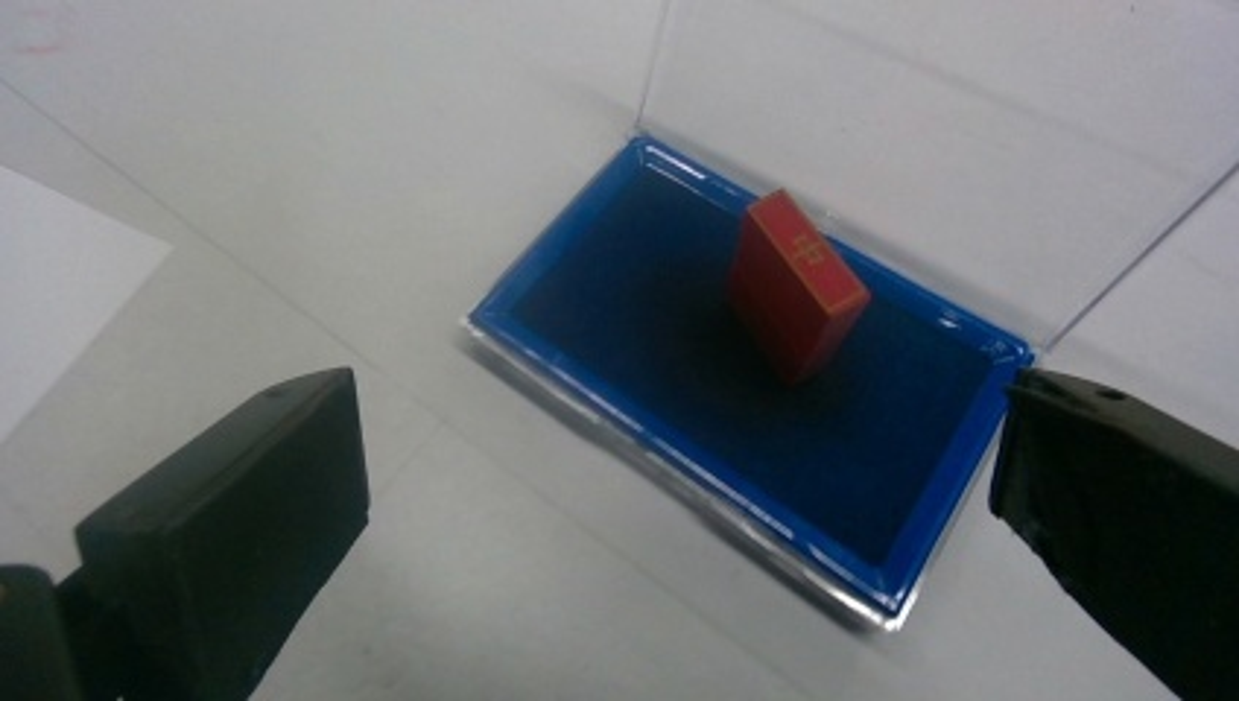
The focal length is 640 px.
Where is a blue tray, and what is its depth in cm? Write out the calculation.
Pixel: (837, 460)
Edge pixels: (529, 251), (962, 489)
Apparent span = √((962 − 529)² + (489 − 251)²) = 494 px
True span ≈ 13.2 cm
Distance = focal length × true span / apparent span = 640 × 13.2 / 494 = 17.1 cm
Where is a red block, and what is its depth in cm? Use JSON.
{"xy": [799, 293], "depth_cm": 13.8}
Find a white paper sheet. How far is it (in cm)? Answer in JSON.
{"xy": [80, 261], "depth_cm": 21.4}
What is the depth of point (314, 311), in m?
0.20
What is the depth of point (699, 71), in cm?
23.7
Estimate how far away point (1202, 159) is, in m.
0.21
